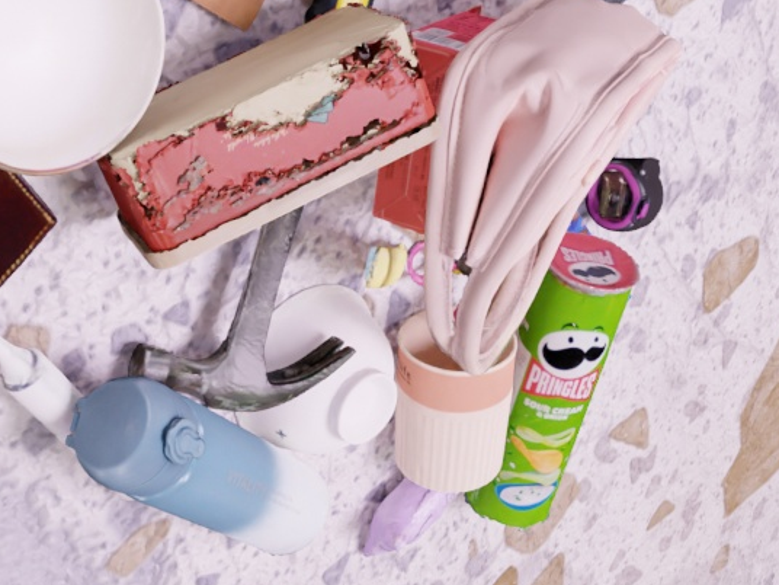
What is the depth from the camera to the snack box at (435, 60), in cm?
82.1
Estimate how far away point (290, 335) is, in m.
0.825
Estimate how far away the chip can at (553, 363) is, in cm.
98.6
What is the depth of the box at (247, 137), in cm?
68.1
